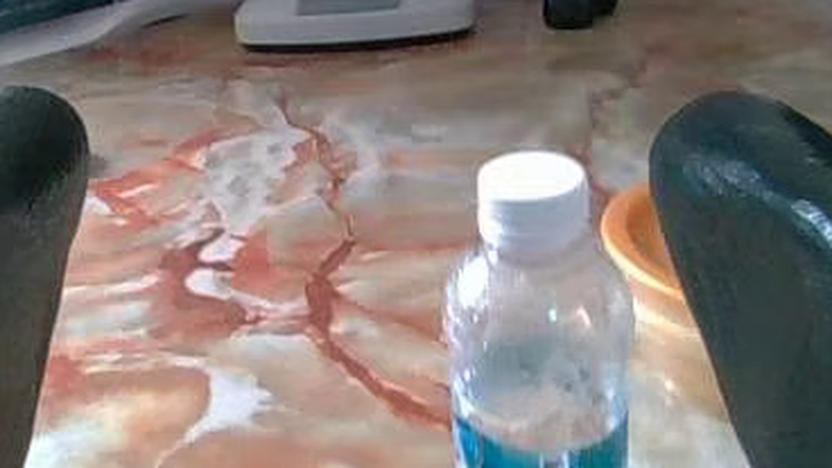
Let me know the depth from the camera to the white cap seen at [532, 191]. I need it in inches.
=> 9.3
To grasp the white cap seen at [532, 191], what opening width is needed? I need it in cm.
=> 2.9
